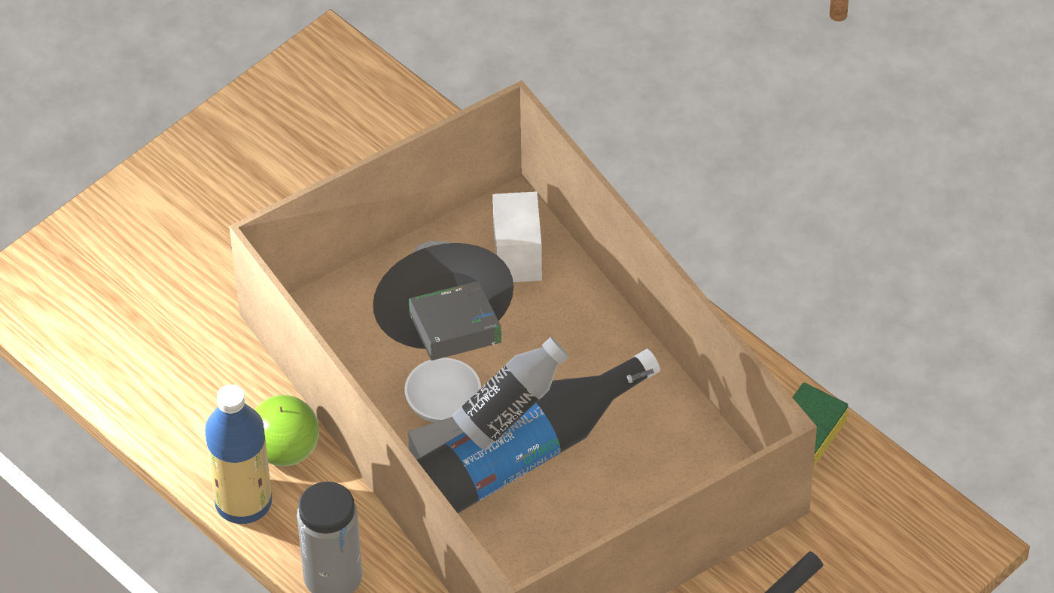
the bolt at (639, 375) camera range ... 4.33 metres.
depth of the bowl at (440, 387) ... 4.43 metres.
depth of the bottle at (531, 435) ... 4.28 metres.
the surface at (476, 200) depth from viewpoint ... 4.61 metres.
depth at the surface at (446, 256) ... 4.45 metres.
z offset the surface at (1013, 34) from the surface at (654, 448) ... 1.58 metres.
